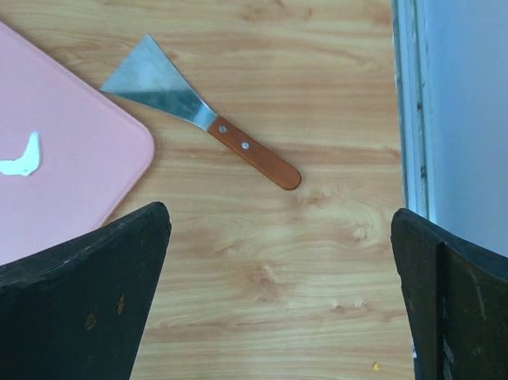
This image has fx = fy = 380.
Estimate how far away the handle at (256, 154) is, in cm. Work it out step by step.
Physical size ≈ 11.4 cm
Endpoints: (213, 123), (298, 185)
Apparent size = sqrt((298 - 213)^2 + (185 - 123)^2) = 105 px
Depth = focal length * physical size / apparent size = 380 * 11.4 / 105 = 41.3 cm
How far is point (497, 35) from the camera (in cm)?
34.0
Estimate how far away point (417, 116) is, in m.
0.45
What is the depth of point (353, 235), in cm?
41.5
